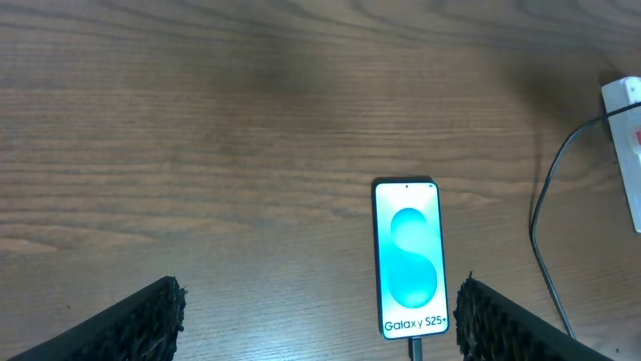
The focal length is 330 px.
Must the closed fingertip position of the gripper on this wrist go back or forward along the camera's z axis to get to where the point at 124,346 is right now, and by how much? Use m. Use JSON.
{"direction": "back", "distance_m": 0.026}

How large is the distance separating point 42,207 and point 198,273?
5.49 inches

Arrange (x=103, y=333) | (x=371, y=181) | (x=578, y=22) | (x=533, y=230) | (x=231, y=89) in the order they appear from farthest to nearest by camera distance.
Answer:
(x=578, y=22) → (x=533, y=230) → (x=371, y=181) → (x=231, y=89) → (x=103, y=333)

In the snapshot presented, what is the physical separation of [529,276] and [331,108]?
0.300m

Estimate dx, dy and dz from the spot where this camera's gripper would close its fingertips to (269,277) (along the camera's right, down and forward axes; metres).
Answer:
(-0.049, 0.057, 0.211)

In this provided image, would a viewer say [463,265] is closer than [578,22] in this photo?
Yes

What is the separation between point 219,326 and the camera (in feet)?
0.950

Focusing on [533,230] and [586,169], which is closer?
[533,230]

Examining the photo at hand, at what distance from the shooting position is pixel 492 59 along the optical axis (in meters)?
0.409

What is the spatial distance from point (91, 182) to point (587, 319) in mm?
555

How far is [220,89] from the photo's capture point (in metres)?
0.320

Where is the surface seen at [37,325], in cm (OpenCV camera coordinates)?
(-22.8, 11.5, 25.7)

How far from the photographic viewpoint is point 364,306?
32.4cm

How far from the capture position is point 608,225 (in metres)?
0.416

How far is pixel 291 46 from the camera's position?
345mm

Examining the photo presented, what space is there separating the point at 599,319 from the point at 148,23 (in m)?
0.602

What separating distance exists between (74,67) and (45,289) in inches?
7.58

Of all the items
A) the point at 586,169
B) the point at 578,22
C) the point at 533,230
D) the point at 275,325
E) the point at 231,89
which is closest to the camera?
the point at 275,325

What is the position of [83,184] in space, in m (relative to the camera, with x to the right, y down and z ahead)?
(-0.208, 0.003, 0.279)

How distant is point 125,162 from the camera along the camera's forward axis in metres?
0.290

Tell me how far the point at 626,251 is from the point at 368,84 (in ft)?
1.309

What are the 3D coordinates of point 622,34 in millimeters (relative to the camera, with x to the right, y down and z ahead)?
(441, -215, 476)

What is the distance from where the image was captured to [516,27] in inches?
16.84

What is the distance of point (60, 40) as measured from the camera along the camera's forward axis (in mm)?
291

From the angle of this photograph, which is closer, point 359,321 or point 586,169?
point 359,321

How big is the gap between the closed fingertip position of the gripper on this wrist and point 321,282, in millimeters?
231

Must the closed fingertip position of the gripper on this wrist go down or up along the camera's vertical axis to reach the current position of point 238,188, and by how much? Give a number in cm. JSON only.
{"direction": "up", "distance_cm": 2.7}
